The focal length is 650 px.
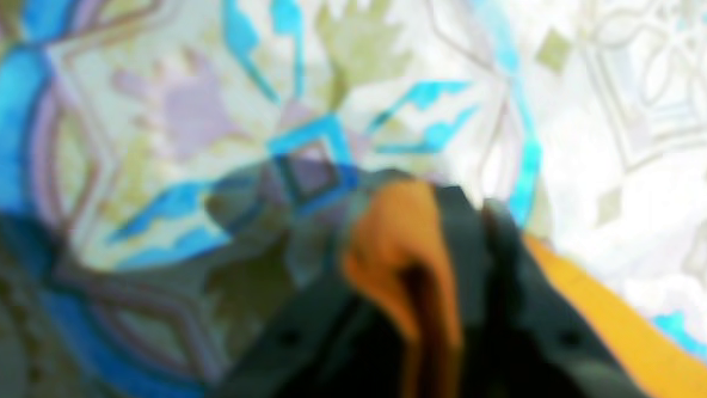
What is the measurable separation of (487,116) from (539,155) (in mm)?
15

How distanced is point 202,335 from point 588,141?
0.275ft

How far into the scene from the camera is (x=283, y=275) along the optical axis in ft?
0.360

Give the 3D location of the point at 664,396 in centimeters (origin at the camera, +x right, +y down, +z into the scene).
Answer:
(7.8, 4.9, 14.9)

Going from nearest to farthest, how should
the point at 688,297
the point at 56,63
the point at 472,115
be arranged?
1. the point at 56,63
2. the point at 472,115
3. the point at 688,297

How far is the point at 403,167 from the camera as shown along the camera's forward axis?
0.376 feet

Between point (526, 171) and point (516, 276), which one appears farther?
point (526, 171)

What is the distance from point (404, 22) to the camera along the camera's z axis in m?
0.113

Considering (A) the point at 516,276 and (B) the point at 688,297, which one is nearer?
(A) the point at 516,276

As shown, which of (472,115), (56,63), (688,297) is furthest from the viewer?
(688,297)

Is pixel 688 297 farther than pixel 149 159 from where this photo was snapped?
Yes

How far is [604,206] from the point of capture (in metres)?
0.135

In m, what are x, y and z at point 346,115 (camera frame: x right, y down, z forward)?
(-0.001, -0.013, 0.110)

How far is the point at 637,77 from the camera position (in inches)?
5.31

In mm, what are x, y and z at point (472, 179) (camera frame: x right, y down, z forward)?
(22, -3, 120)

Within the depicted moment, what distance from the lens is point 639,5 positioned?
13.3 centimetres

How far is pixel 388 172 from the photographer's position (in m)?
0.114

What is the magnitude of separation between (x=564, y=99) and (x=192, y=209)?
74mm

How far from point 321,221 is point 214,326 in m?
0.024

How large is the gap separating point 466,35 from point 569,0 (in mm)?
24

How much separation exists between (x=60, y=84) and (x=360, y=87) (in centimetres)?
4.3

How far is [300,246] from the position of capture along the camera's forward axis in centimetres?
11.0

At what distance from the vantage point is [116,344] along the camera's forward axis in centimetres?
10.2
